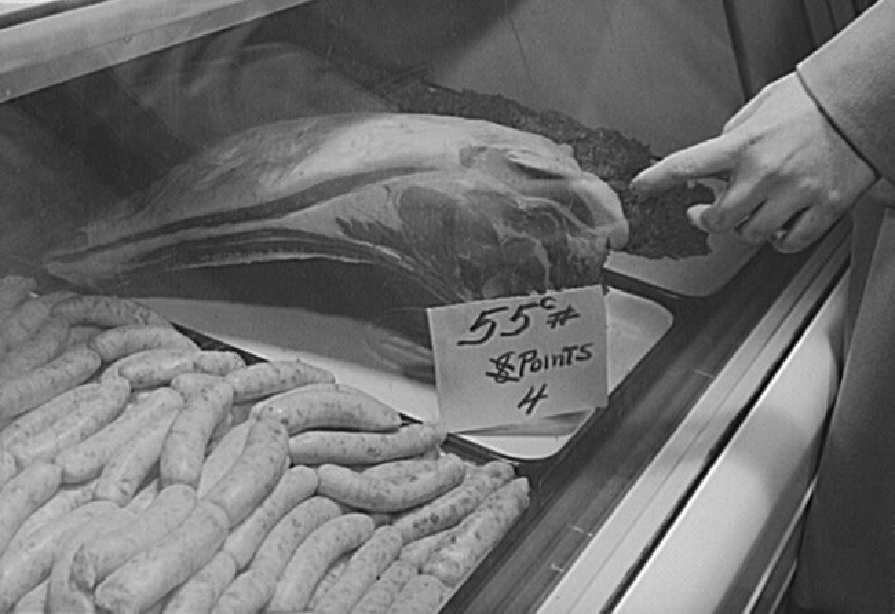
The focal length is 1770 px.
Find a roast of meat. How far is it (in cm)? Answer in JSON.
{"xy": [368, 208], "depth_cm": 132.4}
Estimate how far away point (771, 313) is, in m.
1.58
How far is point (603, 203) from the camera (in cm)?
135.8
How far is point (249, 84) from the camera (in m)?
1.28
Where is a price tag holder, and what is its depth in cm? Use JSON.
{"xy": [519, 358], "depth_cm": 130.1}
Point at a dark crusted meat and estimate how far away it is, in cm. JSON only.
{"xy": [588, 152], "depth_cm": 139.6}
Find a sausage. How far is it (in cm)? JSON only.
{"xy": [362, 445], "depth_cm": 122.8}
